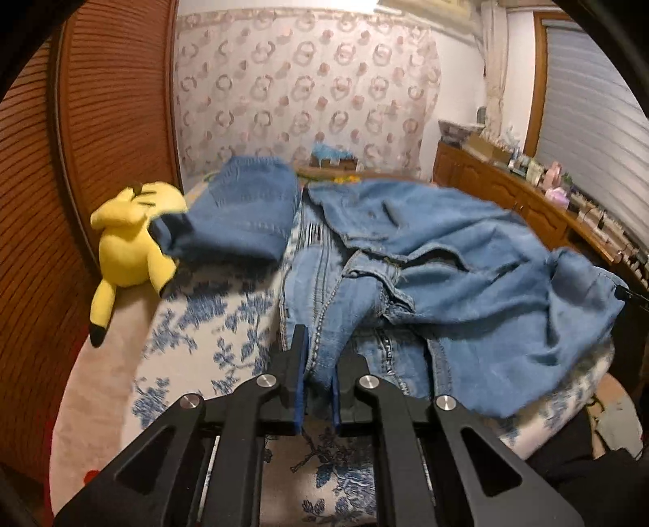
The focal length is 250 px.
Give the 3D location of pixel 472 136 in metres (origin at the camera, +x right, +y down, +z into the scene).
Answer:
(1.216, -1.063, 1.473)

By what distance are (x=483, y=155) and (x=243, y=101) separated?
1.86 m

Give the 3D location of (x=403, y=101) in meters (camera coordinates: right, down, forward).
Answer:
(0.702, -1.387, 1.619)

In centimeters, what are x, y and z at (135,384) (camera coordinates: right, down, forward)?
(-14.7, 9.1, 14.8)

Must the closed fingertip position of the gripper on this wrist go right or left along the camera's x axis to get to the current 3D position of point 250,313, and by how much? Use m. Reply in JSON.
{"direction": "left", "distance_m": 0.061}

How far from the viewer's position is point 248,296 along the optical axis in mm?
238

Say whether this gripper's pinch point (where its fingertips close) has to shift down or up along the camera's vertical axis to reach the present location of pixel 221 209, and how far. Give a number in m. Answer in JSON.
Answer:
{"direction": "up", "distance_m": 0.110}

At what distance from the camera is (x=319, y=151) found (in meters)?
1.83

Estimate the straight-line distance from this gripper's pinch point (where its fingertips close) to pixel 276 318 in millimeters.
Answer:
97

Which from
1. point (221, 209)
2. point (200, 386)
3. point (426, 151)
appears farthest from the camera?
point (426, 151)

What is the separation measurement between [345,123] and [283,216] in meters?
1.89

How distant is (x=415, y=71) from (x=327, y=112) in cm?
85.5

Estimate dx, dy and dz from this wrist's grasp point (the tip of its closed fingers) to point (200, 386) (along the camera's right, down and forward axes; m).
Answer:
(-0.088, 0.052, 0.030)

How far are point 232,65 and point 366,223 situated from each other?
1993 mm

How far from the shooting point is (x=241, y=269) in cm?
26.8

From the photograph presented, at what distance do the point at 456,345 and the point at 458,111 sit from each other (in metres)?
2.40

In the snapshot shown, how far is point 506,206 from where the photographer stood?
1247 mm

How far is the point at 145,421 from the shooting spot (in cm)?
12.7

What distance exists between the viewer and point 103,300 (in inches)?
15.92

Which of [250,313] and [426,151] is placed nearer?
[250,313]

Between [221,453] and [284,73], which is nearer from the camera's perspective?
[221,453]

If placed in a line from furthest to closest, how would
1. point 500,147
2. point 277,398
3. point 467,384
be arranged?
point 500,147, point 467,384, point 277,398

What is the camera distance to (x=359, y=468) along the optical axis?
12.3cm

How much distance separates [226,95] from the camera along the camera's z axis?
150.3 centimetres

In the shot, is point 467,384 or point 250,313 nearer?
point 467,384

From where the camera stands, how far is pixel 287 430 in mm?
63

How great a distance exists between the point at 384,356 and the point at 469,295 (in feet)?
0.28
